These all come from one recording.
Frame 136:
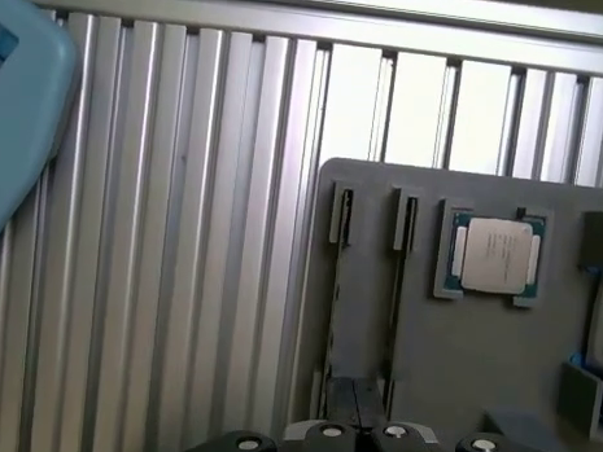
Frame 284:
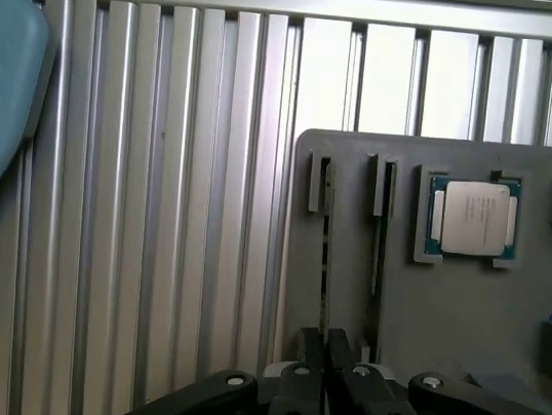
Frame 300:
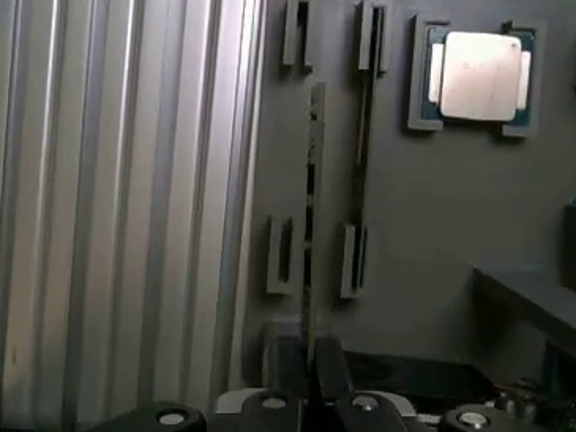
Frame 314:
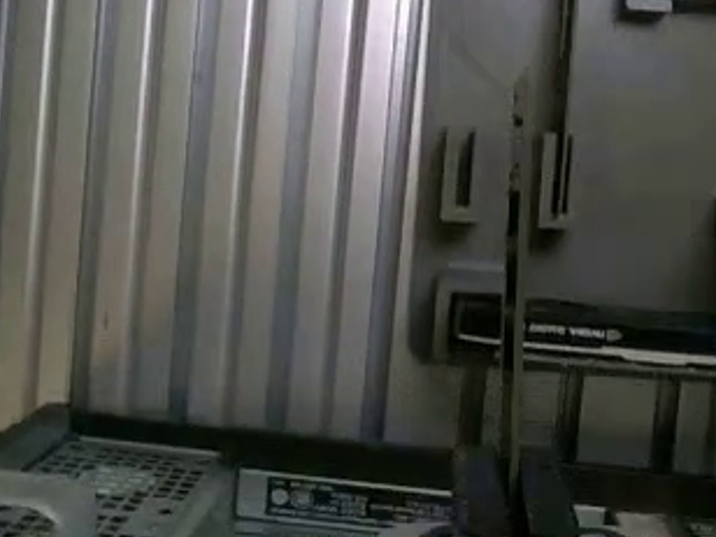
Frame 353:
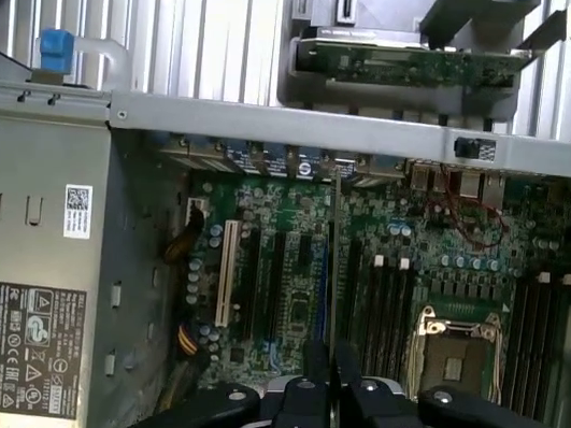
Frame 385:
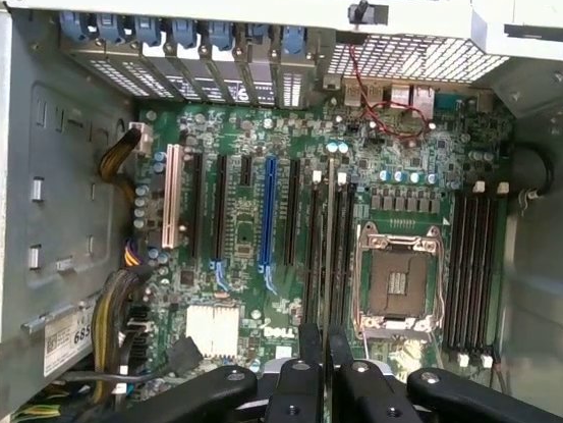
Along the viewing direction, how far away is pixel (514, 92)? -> 27.3 cm
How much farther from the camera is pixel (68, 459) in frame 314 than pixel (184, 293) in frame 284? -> 9.9 cm
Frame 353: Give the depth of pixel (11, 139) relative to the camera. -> 20.5 cm
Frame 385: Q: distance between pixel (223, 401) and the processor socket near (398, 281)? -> 28.0 cm
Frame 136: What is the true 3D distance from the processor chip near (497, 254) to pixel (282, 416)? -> 16.4 cm
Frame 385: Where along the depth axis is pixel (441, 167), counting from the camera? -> 34.4 cm
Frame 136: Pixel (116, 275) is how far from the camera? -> 31.6 cm
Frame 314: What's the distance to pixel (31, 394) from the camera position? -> 37.9 cm
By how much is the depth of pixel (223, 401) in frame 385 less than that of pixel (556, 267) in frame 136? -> 21.1 cm
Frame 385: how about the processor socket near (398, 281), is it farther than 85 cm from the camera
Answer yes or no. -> No
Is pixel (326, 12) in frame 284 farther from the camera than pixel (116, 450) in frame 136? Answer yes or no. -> No
